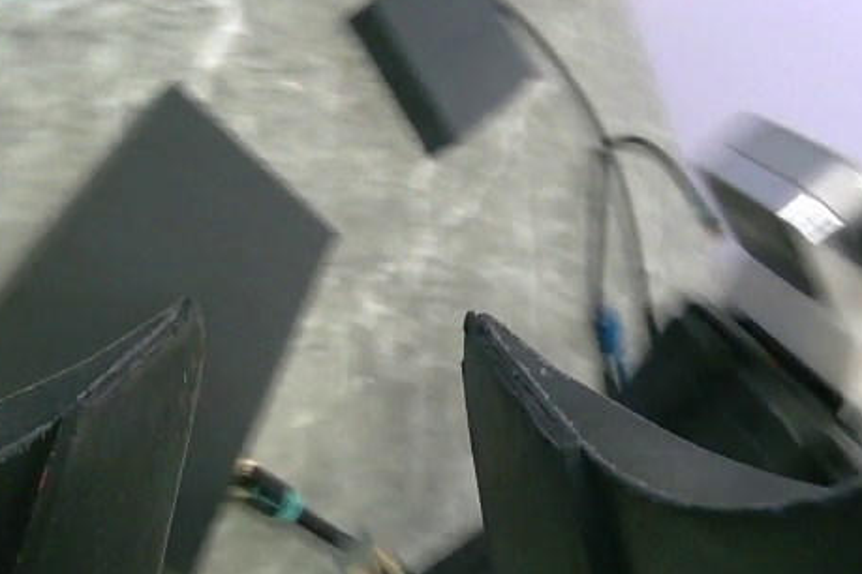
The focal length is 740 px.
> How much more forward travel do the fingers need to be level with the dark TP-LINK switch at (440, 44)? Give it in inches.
12.1 inches
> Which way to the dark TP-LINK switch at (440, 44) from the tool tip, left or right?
right
